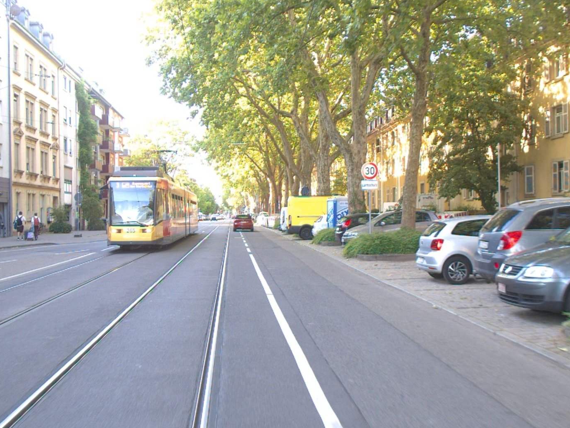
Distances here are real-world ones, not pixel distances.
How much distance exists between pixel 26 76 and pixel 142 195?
2762 centimetres

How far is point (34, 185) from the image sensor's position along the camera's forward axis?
51316 millimetres

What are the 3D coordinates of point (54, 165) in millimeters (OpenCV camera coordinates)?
(-20275, -4063, 57725)

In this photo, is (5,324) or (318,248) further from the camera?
(318,248)

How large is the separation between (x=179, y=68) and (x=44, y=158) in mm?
18634

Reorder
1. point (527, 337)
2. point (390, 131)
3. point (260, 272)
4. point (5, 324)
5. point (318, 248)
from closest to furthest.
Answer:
point (527, 337) < point (5, 324) < point (260, 272) < point (318, 248) < point (390, 131)

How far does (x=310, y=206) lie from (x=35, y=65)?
2665cm

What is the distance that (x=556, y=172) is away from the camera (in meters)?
36.9

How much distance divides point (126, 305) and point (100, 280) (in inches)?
188

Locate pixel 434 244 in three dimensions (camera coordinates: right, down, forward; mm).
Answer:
(3402, 665, 15404)

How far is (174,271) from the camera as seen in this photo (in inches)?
708

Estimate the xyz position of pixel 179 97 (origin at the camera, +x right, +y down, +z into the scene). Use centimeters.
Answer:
(-688, -718, 4295)

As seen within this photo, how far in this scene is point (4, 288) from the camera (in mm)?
13960

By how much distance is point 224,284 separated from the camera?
14397 mm

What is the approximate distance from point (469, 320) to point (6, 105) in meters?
41.7

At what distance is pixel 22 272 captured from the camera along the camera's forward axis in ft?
61.1

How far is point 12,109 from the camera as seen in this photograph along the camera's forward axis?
46205 mm

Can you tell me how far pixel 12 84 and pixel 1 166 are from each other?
6.21 meters

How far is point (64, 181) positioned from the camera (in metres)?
60.1

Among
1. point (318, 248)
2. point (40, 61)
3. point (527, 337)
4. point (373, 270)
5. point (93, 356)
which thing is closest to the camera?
point (93, 356)

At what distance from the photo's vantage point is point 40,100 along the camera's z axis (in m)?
52.9

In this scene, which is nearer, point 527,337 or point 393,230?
point 527,337

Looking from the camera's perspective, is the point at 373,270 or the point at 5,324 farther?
the point at 373,270
